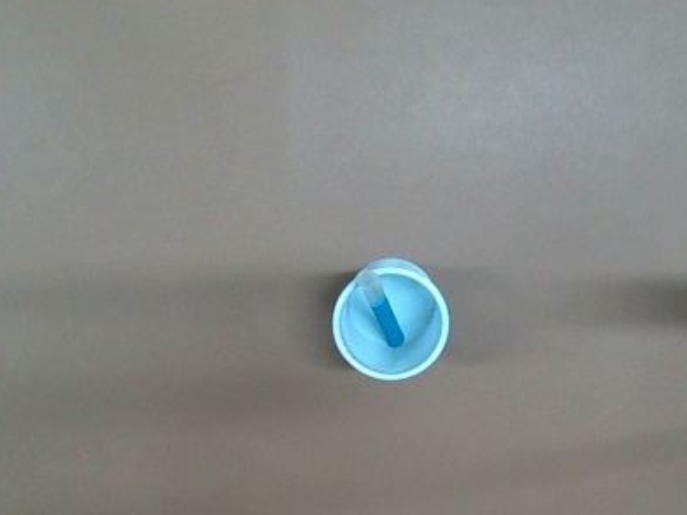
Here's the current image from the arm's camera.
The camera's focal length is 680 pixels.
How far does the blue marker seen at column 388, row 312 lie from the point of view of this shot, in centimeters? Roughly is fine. Approximately 59 cm.
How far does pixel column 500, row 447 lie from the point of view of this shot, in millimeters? About 630 mm from the camera.
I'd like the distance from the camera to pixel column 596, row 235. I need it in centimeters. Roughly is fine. About 60 cm from the camera.
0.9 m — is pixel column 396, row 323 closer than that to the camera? Yep
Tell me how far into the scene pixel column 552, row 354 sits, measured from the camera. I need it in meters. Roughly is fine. That's 0.62 m.
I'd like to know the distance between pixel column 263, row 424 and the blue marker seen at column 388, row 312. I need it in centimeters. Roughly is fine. Just about 17 cm.
